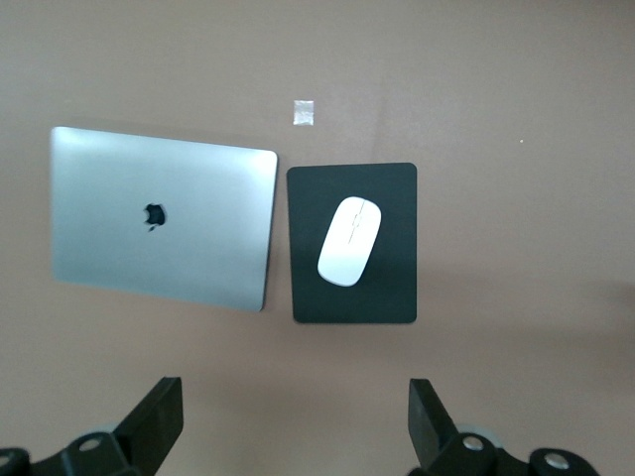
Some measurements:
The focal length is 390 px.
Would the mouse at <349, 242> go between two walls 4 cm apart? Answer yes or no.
No

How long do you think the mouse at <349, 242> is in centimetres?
Around 11.6 cm

